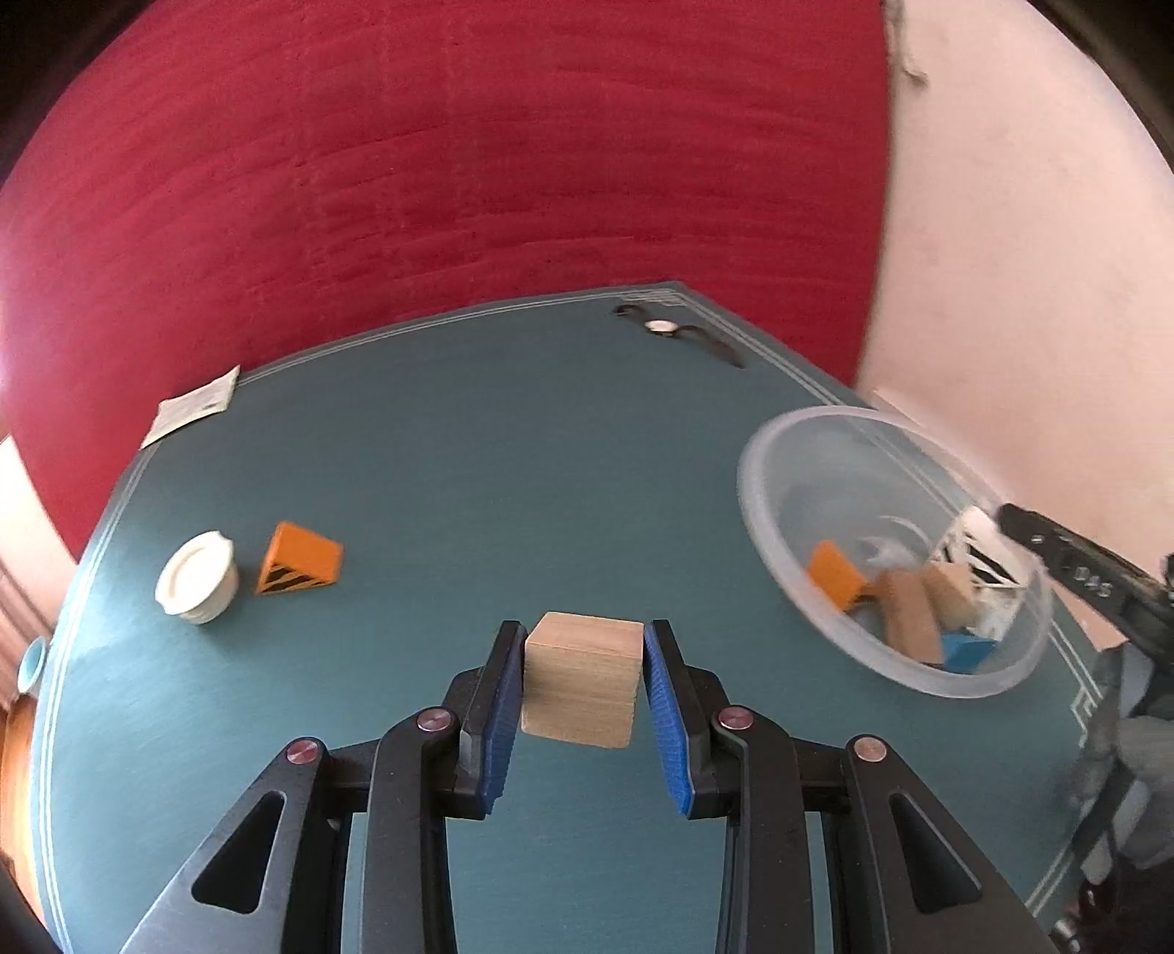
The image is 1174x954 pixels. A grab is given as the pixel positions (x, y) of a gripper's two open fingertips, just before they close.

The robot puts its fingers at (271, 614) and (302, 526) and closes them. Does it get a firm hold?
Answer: Yes

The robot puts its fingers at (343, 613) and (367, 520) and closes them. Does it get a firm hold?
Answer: No

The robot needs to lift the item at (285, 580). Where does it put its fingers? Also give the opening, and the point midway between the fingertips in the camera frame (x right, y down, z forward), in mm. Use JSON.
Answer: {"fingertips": [[290, 614], [305, 525]], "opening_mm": 70, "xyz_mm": [-171, 31, 224]}

